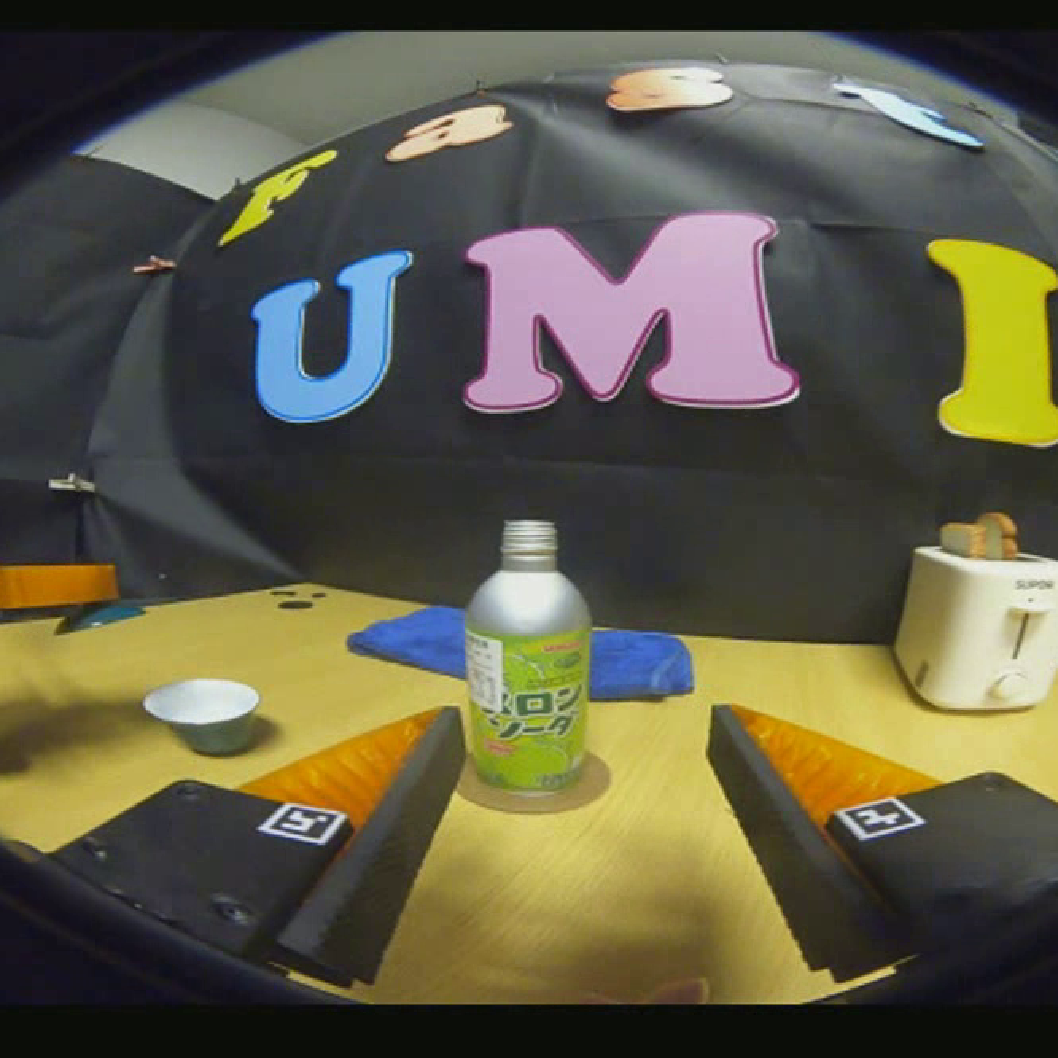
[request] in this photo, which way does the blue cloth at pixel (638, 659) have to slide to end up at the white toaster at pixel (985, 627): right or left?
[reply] right
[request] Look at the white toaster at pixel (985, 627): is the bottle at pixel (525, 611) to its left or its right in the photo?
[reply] left
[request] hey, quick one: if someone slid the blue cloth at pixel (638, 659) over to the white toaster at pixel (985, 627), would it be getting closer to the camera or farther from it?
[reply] closer
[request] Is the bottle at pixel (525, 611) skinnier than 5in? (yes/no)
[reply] yes
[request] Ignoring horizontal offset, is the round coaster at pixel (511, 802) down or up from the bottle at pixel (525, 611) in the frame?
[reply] down
